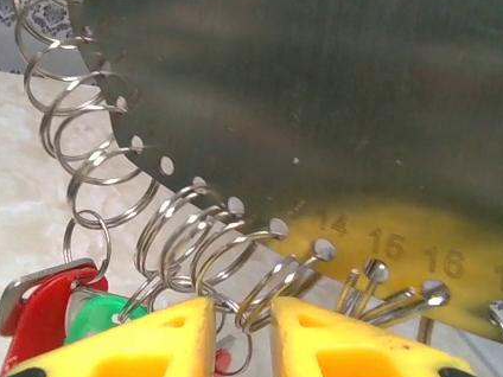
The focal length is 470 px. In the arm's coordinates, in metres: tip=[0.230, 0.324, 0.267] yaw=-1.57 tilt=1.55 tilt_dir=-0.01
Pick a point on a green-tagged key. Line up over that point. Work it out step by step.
Green-tagged key: at (97, 311)
Going straight down, the gripper lands at: (245, 320)
Offset right in the image ≈ -0.026 m
Offset up in the image ≈ 0.011 m
Image right, in the arm's axes = (cos(yaw), sin(yaw)) = (cos(-1.57), sin(-1.57)) = (0.001, -1.000)
Image up, in the arm's axes = (-sin(yaw), cos(yaw)) = (1.000, 0.001)
Move = offset right × image right + offset up × image up = -0.026 × (0.001, -1.000) + 0.011 × (1.000, 0.001) = (0.011, 0.026) m
Target = tip + move = (0.230, 0.324) + (0.011, 0.026) = (0.241, 0.350) m
Length of the move = √(0.011² + 0.026²) = 0.028 m
Lined up already (within 0.02 m)? 0.028 ≥ 0.02, so no
